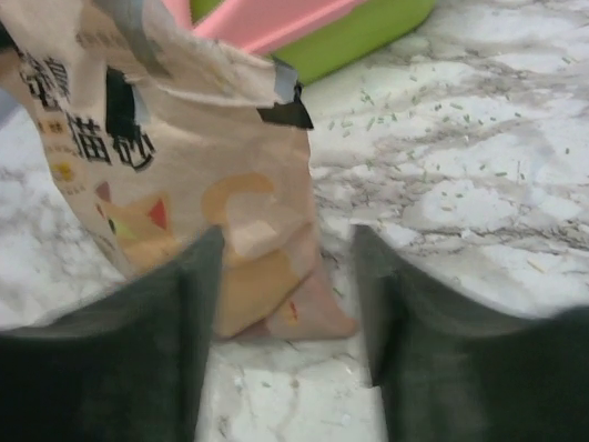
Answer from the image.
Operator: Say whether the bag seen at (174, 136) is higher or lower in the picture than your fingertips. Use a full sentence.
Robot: The bag seen at (174, 136) is higher in the picture.
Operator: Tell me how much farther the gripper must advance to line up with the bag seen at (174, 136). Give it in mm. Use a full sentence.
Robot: Measured along the approach axis, the fingertips are short of the bag seen at (174, 136) by 64 millimetres.
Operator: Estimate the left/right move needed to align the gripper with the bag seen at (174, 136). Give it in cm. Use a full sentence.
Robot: I need to move sideways to line up with the bag seen at (174, 136), and the move is 5.4 centimetres to the left.
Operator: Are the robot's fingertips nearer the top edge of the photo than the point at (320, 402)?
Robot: Yes.
